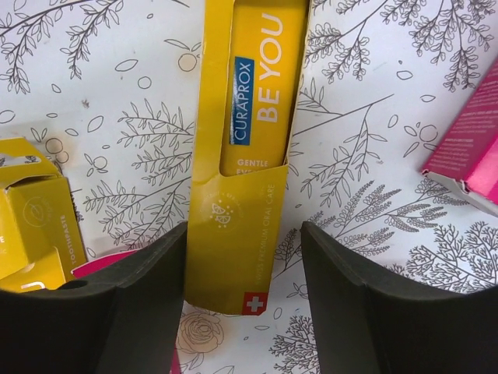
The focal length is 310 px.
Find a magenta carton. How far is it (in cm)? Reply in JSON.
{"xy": [462, 164], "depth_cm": 11.6}
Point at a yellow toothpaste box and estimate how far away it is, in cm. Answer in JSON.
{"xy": [253, 37], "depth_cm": 10.8}
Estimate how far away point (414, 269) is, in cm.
15.5
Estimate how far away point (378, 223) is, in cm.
15.1
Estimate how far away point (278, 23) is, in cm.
11.1
